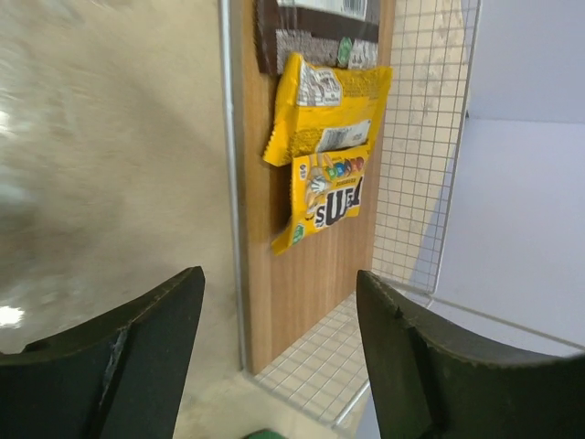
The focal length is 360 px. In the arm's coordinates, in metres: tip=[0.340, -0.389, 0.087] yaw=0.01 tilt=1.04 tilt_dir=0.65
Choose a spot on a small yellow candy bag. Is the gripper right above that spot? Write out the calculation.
Small yellow candy bag: at (330, 109)
Spot straight below the gripper: (169, 243)
Gap right in the picture ~ 0.092 m
Gap up in the picture ~ 0.069 m
Picture right, in the arm's axes = (cos(yaw), sin(yaw)) = (cos(0.01), sin(0.01)) = (1.000, 0.010)
Picture up, in the arm's axes = (-sin(yaw), cos(yaw)) = (-0.010, 1.000)
Move = gap right * picture right + gap up * picture up = 0.092 * (1.000, 0.010) + 0.069 * (-0.010, 1.000) = (0.091, 0.070) m
New position = tip + move = (0.340, -0.389) + (0.091, 0.070) = (0.431, -0.319) m
Length of the move = sqrt(0.091**2 + 0.070**2) = 0.115 m
Lined up (within 0.02 m)? 0.115 >= 0.02, so no
